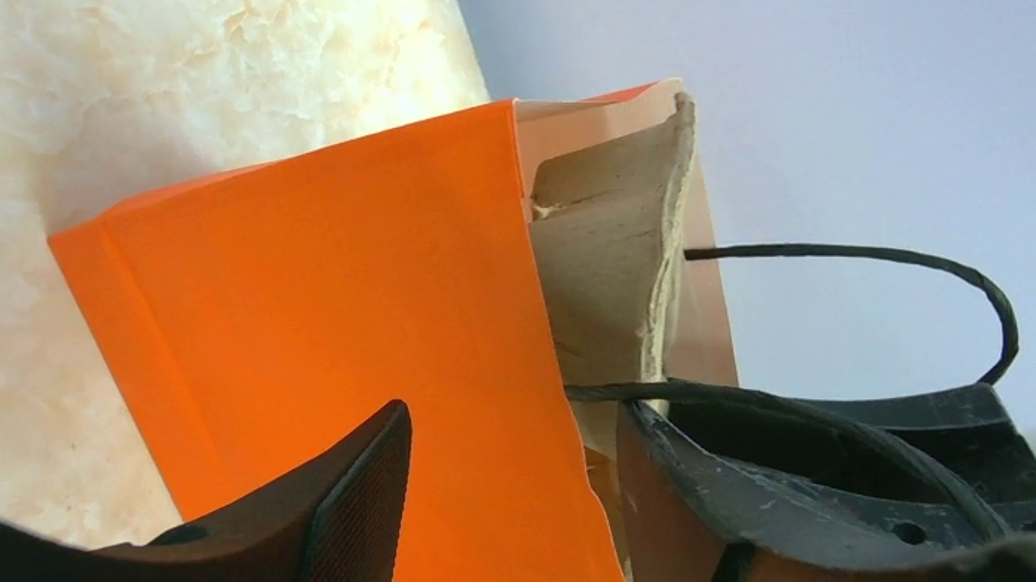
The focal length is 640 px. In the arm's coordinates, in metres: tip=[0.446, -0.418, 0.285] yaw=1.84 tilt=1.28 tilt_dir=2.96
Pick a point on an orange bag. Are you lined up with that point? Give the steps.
Orange bag: pixel (305, 288)
Spot straight below the gripper: (53, 424)
Gap right in the image ≈ 0.011 m
Gap up in the image ≈ 0.045 m
Image right, in the arm's axes = (cos(yaw), sin(yaw)) = (cos(1.84), sin(1.84)) = (-0.266, 0.964)
Image up, in the arm's axes = (-sin(yaw), cos(yaw)) = (-0.964, -0.266)
Move = gap right × image right + gap up × image up = 0.011 × (-0.266, 0.964) + 0.045 × (-0.964, -0.266) = (-0.046, -0.001) m
Goal = tip + move = (0.446, -0.418) + (-0.046, -0.001) = (0.400, -0.419) m
Length of the move = √((-0.046)² + (-0.001)²) = 0.046 m
Lined up (within 0.02 m)? 0.046 ≥ 0.02, so no
